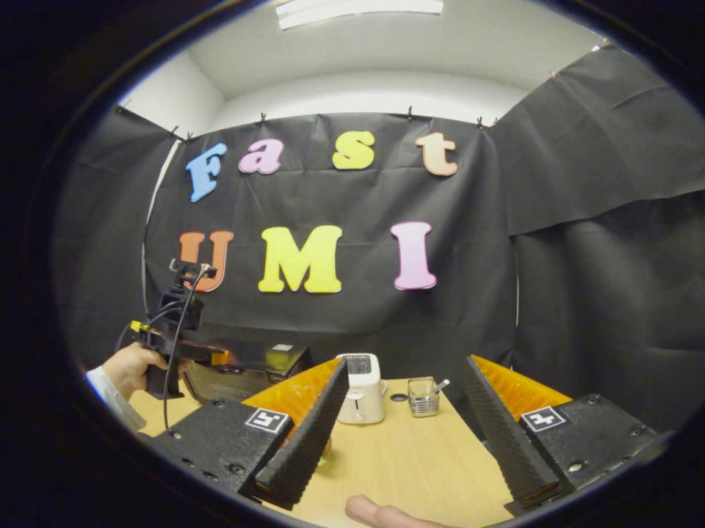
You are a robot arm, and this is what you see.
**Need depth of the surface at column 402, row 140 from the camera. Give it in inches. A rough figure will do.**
39 in

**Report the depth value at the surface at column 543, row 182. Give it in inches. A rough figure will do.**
24 in

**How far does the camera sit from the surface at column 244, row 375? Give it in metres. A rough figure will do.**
0.45 m

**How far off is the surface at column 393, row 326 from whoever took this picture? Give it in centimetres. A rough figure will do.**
89 cm

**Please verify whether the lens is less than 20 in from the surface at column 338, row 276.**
no

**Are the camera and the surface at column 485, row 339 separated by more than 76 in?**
no

